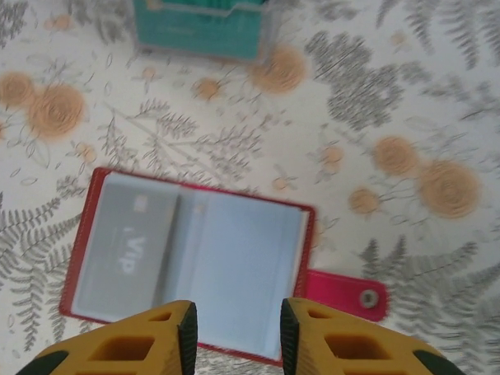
Input: Estimate the left/right move needed to align the gripper with the grey-blue credit card marked VIP near [129, 247]. I need it in inches.
Output: 2.9 left
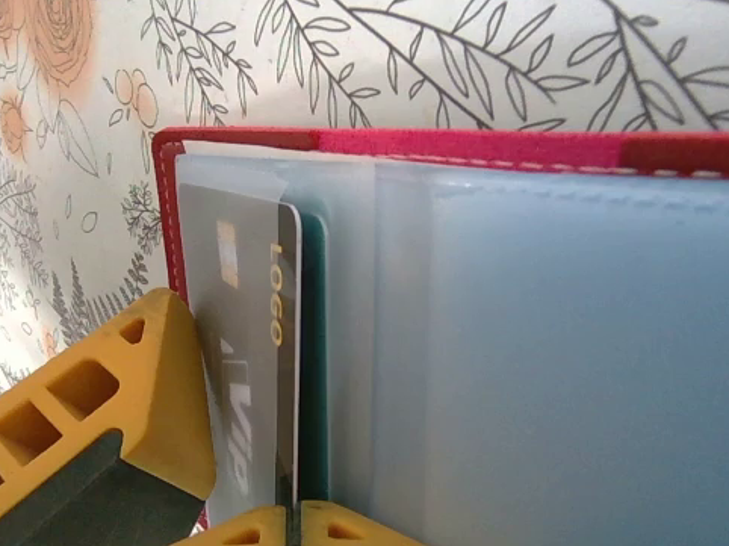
Input: Estimate the left/right move needed to align the gripper with the card near [244, 335]. I need it in inches.
Output: 0.4 left
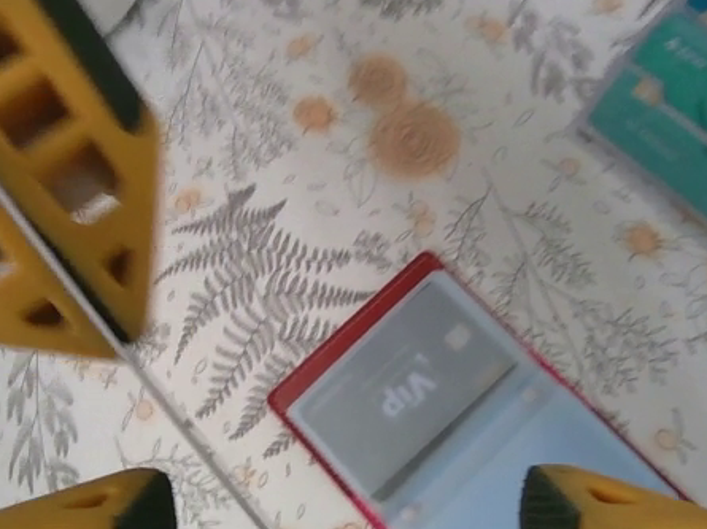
Input: Estimate the left/right move needed to align the gripper with the grey credit card near [410, 391]. I need it in inches.
Output: 1.1 right
